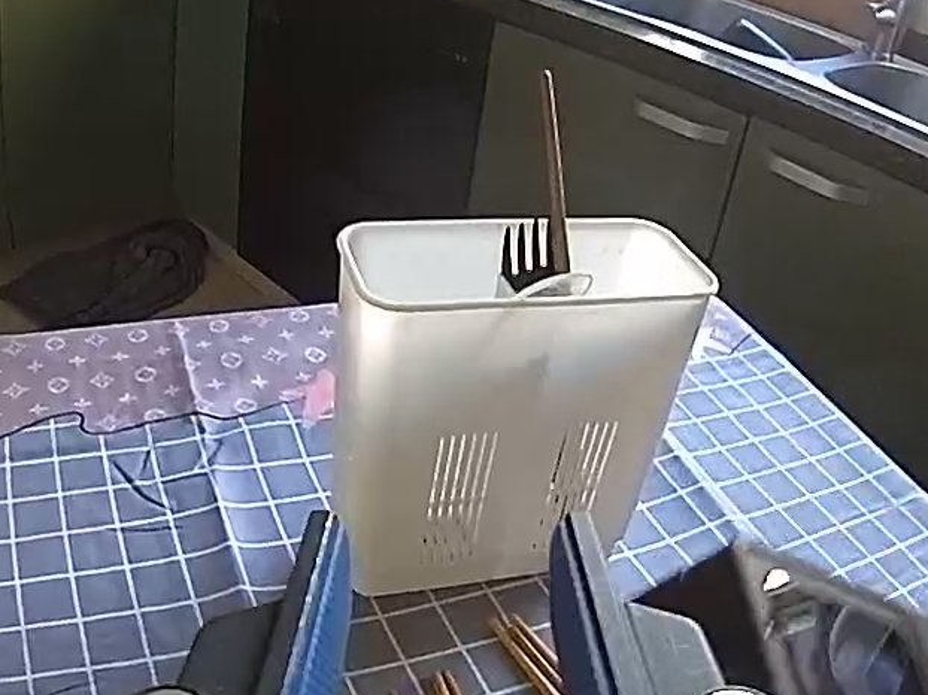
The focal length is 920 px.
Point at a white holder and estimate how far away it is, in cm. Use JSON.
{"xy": [522, 409], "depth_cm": 35.3}
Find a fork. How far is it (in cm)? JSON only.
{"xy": [525, 245], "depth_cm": 38.3}
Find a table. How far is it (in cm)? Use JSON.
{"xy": [38, 536], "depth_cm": 39.7}
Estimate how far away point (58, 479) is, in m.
0.43
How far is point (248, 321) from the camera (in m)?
0.57
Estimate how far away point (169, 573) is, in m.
0.39
